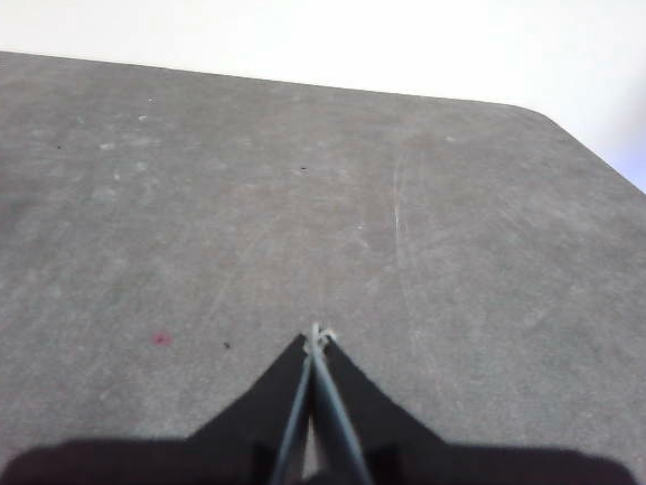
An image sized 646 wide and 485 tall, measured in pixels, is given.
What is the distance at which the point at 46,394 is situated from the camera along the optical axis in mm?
245

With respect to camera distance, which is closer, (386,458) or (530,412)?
(386,458)

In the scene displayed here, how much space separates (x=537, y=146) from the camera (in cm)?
64.4

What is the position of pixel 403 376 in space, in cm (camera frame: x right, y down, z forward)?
(4.6, 7.7, 28.7)

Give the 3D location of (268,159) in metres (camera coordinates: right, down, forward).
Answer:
(-0.055, -0.083, 0.504)

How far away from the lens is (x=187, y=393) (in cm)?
25.7

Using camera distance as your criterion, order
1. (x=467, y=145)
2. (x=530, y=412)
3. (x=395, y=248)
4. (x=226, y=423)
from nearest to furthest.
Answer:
(x=226, y=423), (x=530, y=412), (x=395, y=248), (x=467, y=145)

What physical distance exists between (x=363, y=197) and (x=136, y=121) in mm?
260

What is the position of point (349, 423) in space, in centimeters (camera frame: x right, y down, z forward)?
(0.5, 3.0, 8.5)

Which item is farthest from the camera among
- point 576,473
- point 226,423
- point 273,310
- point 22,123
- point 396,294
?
point 22,123

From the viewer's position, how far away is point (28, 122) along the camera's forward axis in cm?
49.5

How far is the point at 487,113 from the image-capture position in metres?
0.735

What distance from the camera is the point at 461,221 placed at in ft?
1.473

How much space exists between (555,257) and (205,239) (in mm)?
283

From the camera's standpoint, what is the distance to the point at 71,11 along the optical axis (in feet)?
2.118

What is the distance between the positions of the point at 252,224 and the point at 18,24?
497 mm

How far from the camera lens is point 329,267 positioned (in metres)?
0.366

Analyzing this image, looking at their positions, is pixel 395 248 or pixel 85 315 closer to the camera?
pixel 85 315

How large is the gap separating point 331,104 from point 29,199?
406 mm

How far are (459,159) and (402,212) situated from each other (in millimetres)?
160

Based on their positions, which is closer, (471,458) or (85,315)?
(471,458)

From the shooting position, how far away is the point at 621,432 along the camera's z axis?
275 mm

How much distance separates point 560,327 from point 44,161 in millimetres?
429
